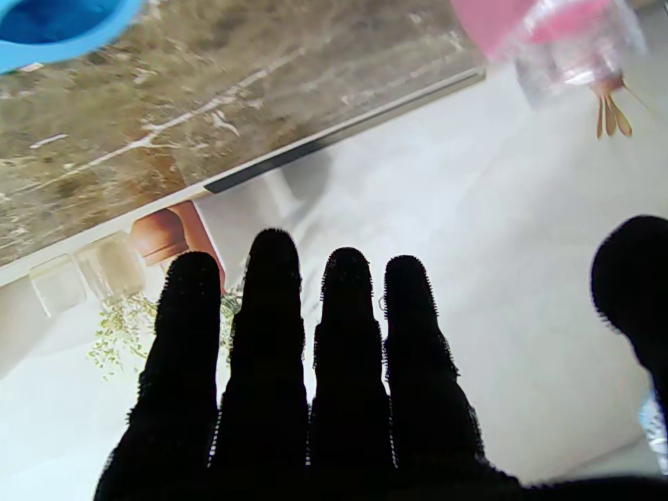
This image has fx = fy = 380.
Distance from camera to the spot at pixel (x=51, y=332) minus distance to the spot at pixel (x=94, y=60): what is it?
36.8 cm

How far from the camera would you say the spot at pixel (x=653, y=77) is?
63.7 cm

Relative to the camera, is the spot at pixel (x=94, y=374) farther off than the spot at pixel (x=280, y=87)?
Yes

Measure the spot at pixel (x=280, y=87) to the spot at pixel (x=653, y=77), straight line.
69.8 cm

Can you tell me whether the spot at pixel (x=360, y=136) or the spot at pixel (x=65, y=188) is closer to the camera?
The spot at pixel (x=65, y=188)

What's the straight distance from the spot at pixel (x=94, y=60) over to the spot at pixel (x=360, y=136)?
44.3 cm

